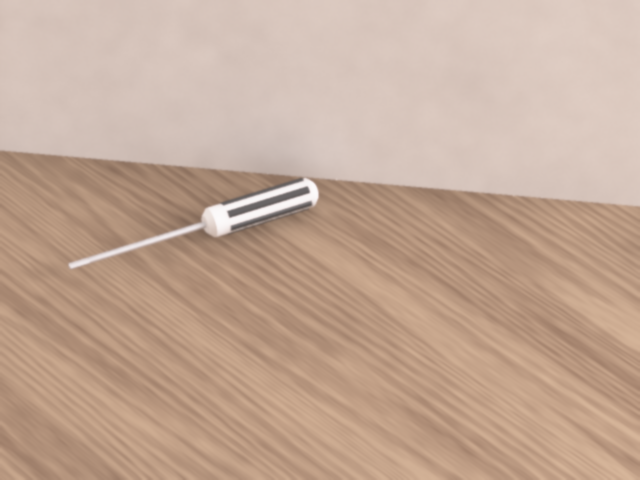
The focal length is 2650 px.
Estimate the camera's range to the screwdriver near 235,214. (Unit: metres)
Approx. 1.28 m
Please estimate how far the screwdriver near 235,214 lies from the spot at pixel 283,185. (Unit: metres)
Approx. 0.03 m
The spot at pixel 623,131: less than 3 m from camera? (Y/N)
Y
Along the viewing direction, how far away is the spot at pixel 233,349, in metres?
Approx. 1.22 m
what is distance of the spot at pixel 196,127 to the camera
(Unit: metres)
Approx. 1.31 m
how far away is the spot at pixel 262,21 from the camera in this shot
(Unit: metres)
Approx. 1.26 m
